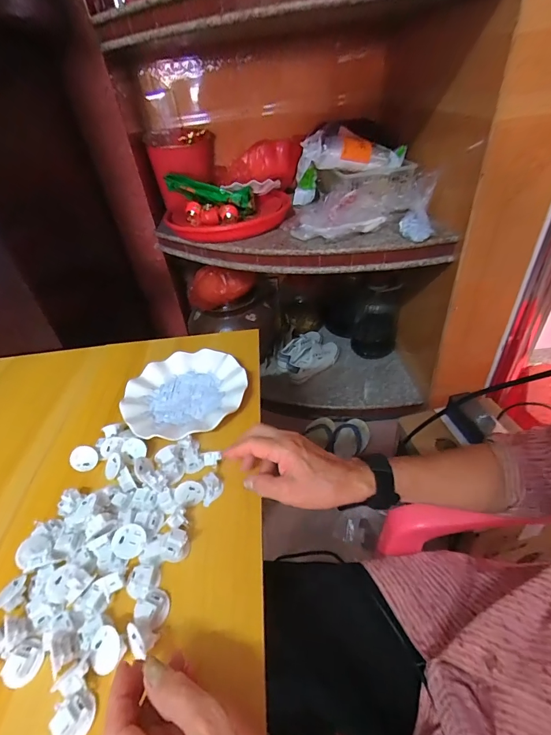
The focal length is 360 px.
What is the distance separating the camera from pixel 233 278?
3.721 feet

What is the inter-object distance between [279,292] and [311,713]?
3.952 ft

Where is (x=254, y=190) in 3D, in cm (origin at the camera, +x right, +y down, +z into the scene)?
(-5.9, -49.8, 102.0)

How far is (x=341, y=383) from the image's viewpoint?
1.29 metres

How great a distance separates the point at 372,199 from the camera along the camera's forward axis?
2.837 ft

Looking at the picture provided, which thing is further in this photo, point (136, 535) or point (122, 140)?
point (122, 140)

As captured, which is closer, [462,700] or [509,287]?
[462,700]

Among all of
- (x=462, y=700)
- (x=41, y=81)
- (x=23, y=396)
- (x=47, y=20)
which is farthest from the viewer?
(x=41, y=81)

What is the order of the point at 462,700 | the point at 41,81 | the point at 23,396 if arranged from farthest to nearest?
the point at 41,81 → the point at 23,396 → the point at 462,700

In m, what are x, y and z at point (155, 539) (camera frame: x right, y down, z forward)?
(-0.127, 0.182, 0.382)

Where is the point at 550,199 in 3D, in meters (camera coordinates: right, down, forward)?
(0.600, -0.366, 0.792)

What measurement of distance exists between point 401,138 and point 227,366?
3.015 feet

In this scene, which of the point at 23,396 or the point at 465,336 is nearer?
the point at 23,396

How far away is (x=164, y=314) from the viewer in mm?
1326

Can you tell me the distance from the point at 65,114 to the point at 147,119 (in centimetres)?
24.3

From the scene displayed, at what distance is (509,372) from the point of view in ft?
3.46

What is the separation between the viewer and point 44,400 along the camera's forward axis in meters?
0.66

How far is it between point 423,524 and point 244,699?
0.26 meters

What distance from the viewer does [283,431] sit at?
404 mm

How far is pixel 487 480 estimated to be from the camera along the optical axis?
1.263 feet

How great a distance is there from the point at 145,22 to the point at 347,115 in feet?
2.52

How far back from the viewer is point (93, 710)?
0.29 m

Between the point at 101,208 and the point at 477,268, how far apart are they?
130.0cm
